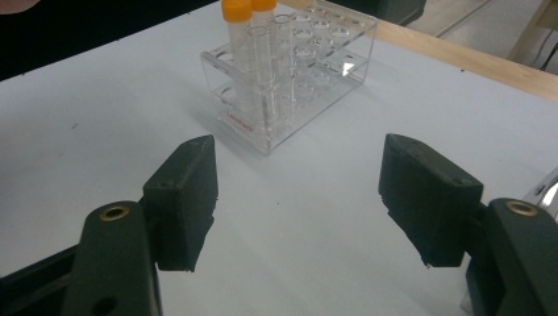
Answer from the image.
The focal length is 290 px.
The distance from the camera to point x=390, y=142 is 0.095 metres.
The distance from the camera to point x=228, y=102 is 0.263 metres.
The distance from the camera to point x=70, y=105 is 0.319 metres.
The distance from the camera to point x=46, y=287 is 0.059 metres.
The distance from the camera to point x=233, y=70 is 0.227 metres.
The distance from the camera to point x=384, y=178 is 0.099 metres.
